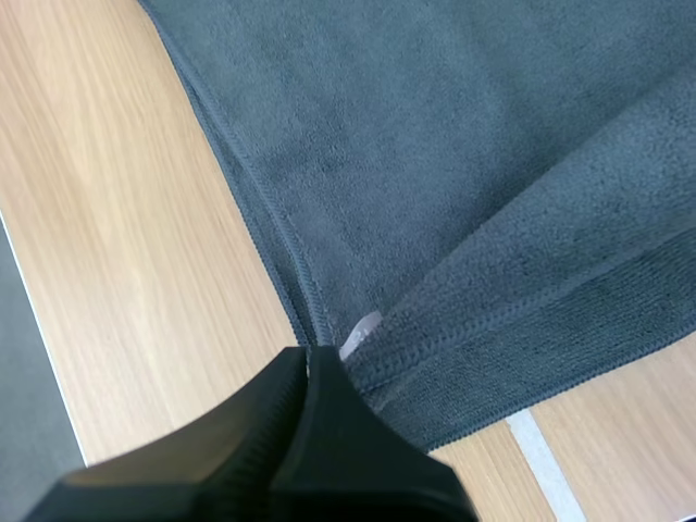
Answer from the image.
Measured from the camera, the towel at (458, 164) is 20.9 centimeters away.
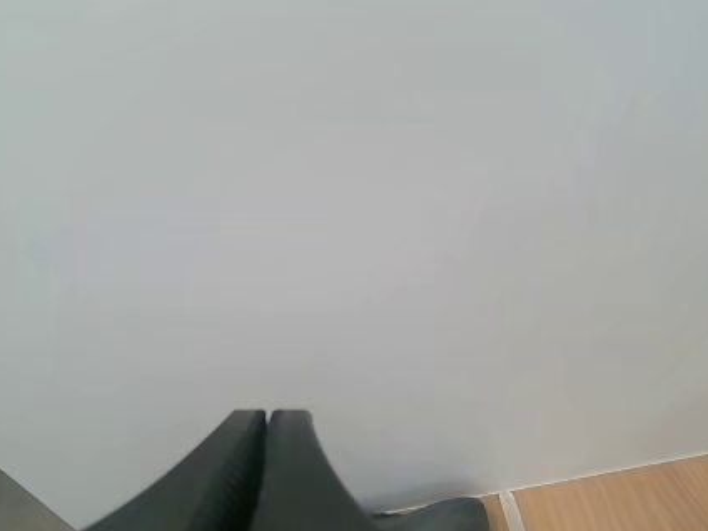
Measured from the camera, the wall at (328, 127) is 28.3 centimeters away.
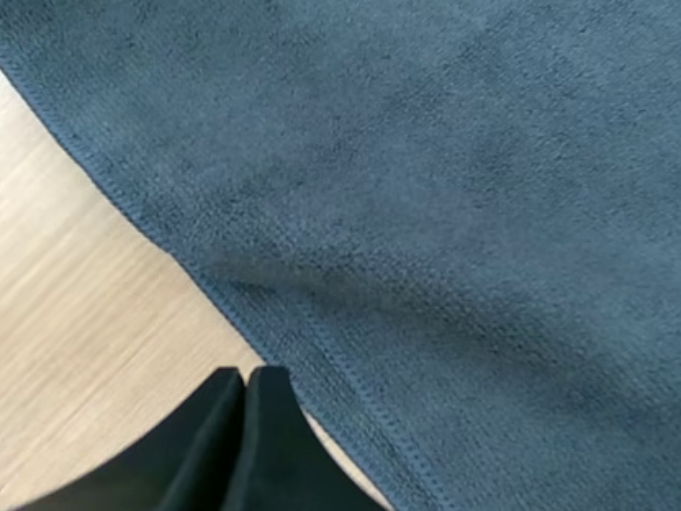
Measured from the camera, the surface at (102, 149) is 19.4 centimeters away.
